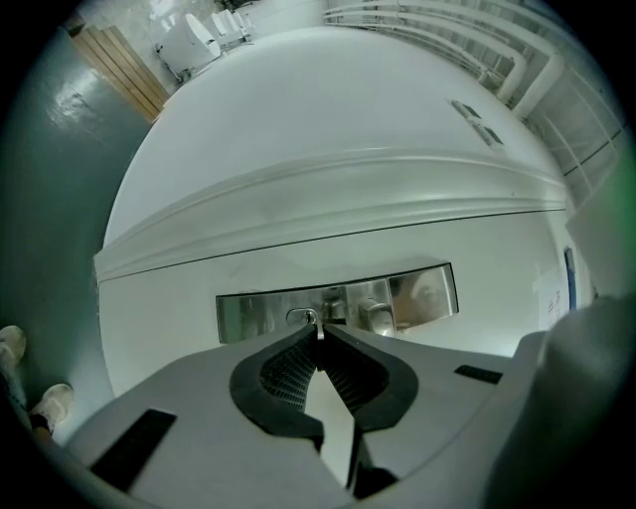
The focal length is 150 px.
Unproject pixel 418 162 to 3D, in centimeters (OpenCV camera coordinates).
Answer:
(14.7, -13.5, 17.4)

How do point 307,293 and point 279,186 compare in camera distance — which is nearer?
point 307,293

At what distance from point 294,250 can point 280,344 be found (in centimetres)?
12.8

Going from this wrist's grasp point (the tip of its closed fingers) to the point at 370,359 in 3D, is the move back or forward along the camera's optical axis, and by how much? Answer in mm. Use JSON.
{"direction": "back", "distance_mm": 49}

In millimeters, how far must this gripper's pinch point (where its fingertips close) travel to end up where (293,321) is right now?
68

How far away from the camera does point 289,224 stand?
0.19 meters

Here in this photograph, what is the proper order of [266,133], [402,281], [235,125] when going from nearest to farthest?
1. [402,281]
2. [266,133]
3. [235,125]

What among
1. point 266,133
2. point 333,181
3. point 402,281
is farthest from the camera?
point 266,133

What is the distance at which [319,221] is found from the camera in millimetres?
190

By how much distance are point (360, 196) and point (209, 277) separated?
24.7 centimetres

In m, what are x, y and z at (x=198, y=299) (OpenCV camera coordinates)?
(-0.187, 0.070, 0.194)

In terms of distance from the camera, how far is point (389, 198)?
7.19 inches

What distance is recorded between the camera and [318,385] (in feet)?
0.51

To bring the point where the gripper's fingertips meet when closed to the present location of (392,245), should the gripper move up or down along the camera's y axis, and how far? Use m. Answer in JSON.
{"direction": "up", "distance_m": 0.066}

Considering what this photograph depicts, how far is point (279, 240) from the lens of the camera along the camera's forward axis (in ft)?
0.64

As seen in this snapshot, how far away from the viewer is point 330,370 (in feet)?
0.31

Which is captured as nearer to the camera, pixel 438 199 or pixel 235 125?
pixel 438 199

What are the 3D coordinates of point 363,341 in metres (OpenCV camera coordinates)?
(0.026, 0.049, 0.076)

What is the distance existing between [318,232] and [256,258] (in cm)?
9.0

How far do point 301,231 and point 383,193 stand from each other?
0.393 feet

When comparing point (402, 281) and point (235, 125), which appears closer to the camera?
point (402, 281)

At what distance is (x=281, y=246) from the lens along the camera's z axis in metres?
0.19

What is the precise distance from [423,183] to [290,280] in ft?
0.75

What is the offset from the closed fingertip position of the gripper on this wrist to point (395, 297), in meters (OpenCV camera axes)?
(0.081, -0.004, 0.049)

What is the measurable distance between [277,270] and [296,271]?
0.03 metres

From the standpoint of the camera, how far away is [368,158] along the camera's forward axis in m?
0.18

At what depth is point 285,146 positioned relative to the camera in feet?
0.70
